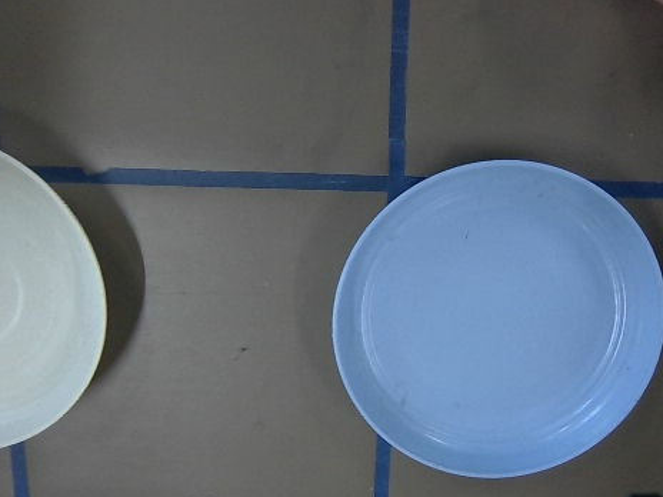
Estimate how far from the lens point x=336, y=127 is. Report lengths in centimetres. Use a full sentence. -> From the viewpoint of this photo, point x=336, y=127 is 40.4 cm away.
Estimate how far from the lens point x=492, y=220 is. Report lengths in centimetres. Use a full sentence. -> From the viewpoint of this photo, point x=492, y=220 is 40.3 cm away.
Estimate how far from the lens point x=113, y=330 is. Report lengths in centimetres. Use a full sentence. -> From the viewpoint of this photo, point x=113, y=330 is 43.8 cm away.
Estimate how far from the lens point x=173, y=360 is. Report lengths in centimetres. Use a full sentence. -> From the viewpoint of this photo, point x=173, y=360 is 44.0 cm away.
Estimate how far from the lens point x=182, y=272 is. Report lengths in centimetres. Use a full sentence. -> From the viewpoint of this photo, point x=182, y=272 is 42.7 cm away.
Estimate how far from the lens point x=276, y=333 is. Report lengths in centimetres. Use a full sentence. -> From the viewpoint of this photo, point x=276, y=333 is 43.2 cm away.
